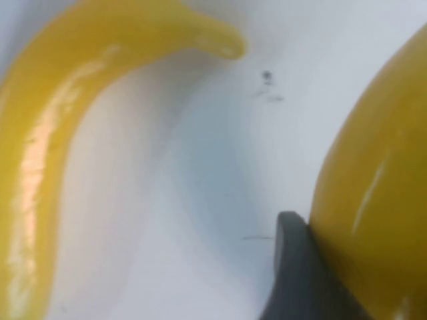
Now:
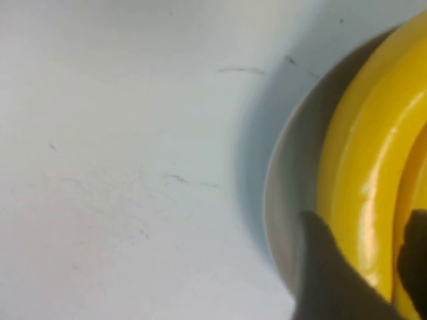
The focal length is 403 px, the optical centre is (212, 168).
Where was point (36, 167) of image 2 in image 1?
out of view
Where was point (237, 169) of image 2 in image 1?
out of view
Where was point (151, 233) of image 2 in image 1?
out of view
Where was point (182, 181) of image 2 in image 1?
out of view
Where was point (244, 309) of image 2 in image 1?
out of view
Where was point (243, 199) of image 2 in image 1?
out of view
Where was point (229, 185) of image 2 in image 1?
out of view
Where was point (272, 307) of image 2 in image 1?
out of view
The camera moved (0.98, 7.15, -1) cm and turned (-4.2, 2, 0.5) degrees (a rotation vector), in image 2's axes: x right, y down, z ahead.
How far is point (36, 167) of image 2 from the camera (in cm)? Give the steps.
In image 1: out of view, so can't triangulate
Depth ≈ 23.3 cm
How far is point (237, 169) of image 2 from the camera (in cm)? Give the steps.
In image 1: out of view, so can't triangulate
Depth ≈ 22.9 cm
